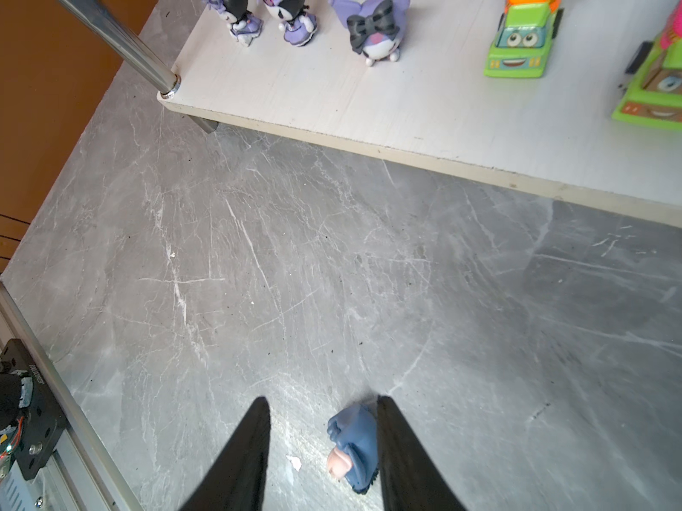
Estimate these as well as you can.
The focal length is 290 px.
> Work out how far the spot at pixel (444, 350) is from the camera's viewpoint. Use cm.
Maybe 21.0 centimetres.
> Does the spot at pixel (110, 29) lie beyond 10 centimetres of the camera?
yes
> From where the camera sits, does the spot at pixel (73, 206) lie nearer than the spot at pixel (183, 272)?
no
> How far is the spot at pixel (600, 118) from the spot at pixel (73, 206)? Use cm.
Roughly 65.3 centimetres in a straight line.
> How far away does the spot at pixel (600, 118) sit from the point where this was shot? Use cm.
15.3 centimetres or so.
